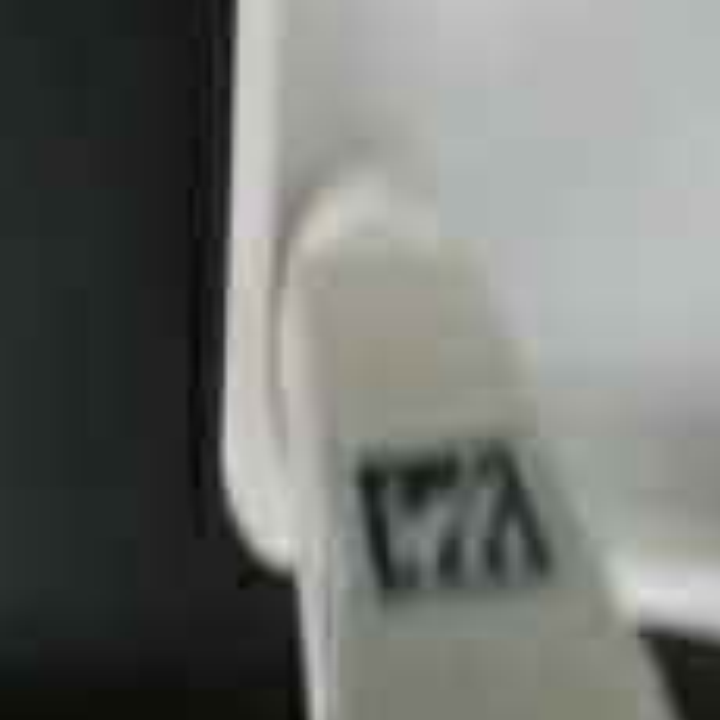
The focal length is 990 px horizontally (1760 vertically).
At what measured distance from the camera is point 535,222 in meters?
0.205

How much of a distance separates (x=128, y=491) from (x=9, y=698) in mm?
37

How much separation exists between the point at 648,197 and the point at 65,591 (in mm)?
132

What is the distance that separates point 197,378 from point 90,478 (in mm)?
26

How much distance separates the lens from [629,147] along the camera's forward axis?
0.665 ft

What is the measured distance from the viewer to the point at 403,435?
0.426 ft

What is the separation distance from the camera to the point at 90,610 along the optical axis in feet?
0.714

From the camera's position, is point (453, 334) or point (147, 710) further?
point (147, 710)

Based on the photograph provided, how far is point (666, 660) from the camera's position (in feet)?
0.718

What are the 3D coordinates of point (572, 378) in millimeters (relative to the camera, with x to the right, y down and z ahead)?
(46, 2, 209)

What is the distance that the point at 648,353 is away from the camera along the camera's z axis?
0.208 metres

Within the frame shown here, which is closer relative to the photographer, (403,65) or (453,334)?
(453,334)

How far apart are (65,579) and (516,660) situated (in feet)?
0.461

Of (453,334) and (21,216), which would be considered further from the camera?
(21,216)

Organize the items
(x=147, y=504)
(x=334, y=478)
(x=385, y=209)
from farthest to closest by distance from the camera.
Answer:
(x=147, y=504), (x=385, y=209), (x=334, y=478)

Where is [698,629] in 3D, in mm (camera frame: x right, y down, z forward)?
(76, 34, 217)

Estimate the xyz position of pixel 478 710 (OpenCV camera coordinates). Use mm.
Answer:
(12, 20, 96)

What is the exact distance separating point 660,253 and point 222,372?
94 millimetres

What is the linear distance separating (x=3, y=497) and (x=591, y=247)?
0.127 metres

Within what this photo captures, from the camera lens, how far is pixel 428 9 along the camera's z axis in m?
0.200

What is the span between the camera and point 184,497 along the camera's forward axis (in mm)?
214

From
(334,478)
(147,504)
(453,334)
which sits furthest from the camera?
(147,504)

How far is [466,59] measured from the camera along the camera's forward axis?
201mm
